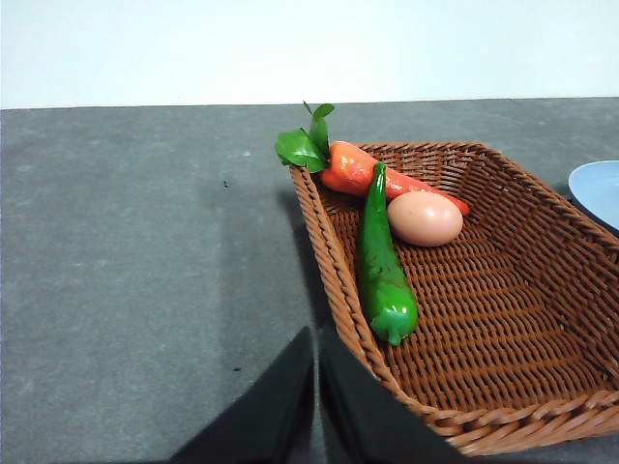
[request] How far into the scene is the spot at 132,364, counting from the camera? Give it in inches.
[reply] 10.3 in
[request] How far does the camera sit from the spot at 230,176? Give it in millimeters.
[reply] 486 mm
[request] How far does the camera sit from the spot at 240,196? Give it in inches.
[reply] 17.6 in
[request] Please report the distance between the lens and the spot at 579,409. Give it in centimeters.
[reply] 17.5 cm
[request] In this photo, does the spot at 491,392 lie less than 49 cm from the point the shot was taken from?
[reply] yes
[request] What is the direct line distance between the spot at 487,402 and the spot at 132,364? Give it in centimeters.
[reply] 20.4 cm
